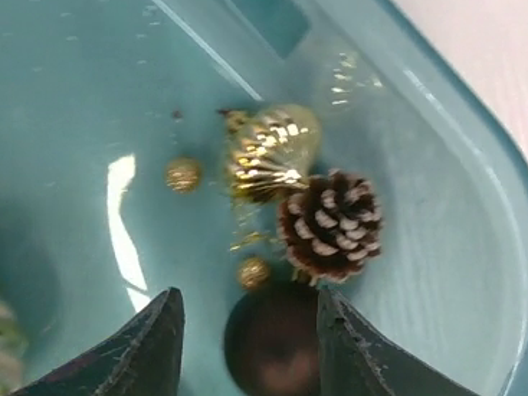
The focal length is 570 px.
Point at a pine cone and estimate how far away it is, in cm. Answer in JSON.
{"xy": [330, 223], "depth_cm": 19.4}
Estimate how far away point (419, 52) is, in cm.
14.8
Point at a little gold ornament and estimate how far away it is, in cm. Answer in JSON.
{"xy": [272, 151], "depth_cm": 19.3}
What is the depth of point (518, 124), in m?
0.225
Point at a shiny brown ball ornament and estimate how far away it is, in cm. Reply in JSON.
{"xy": [269, 342], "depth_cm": 19.6}
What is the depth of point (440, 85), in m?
0.151
